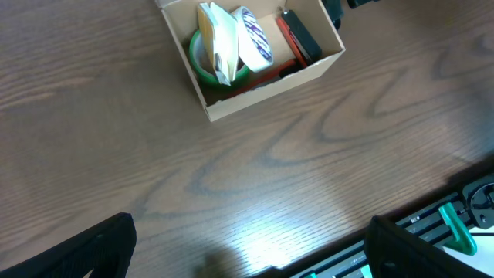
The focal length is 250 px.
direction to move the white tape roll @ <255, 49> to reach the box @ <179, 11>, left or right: left
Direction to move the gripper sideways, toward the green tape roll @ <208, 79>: left.
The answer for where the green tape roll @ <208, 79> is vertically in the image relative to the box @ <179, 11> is down.
